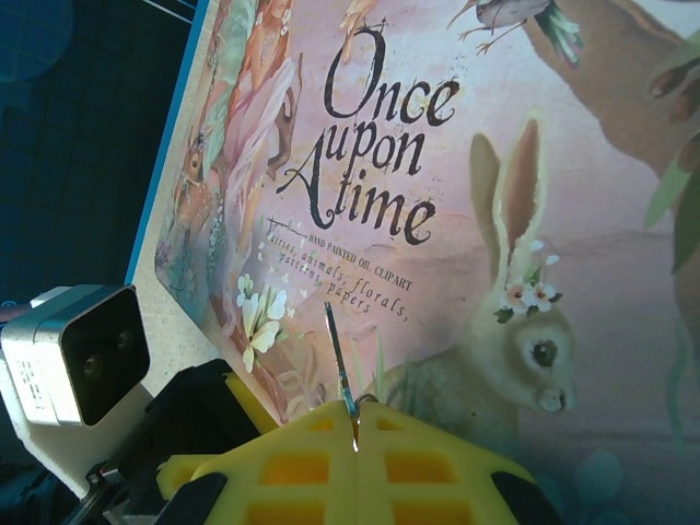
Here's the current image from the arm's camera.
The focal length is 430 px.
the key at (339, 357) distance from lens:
11.2 centimeters
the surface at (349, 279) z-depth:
11.6 centimeters
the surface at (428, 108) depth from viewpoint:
10.3 centimeters
